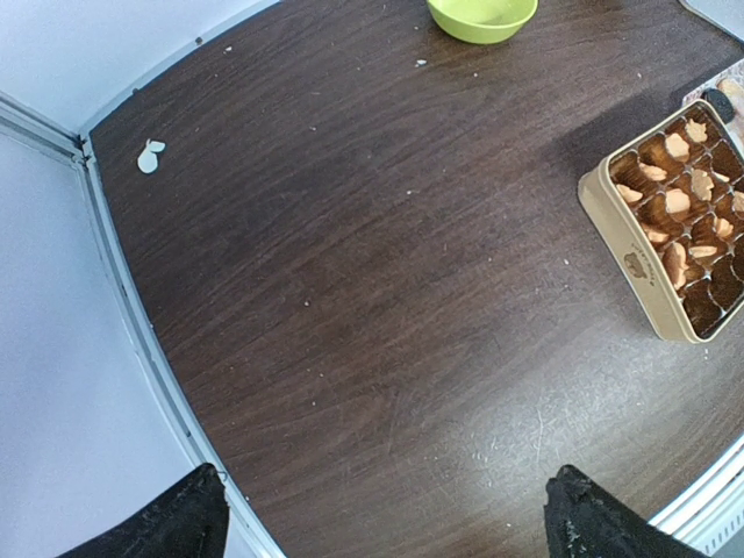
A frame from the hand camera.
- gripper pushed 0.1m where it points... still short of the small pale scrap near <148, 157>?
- yes
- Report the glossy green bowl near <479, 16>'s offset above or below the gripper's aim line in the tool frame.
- Shift 0.213m up.
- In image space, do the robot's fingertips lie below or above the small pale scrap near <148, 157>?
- In the picture, the robot's fingertips are below the small pale scrap near <148, 157>.
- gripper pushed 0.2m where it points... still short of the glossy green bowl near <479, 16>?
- yes
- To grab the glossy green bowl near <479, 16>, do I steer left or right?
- right
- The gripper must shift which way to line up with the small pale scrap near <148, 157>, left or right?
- That's left.
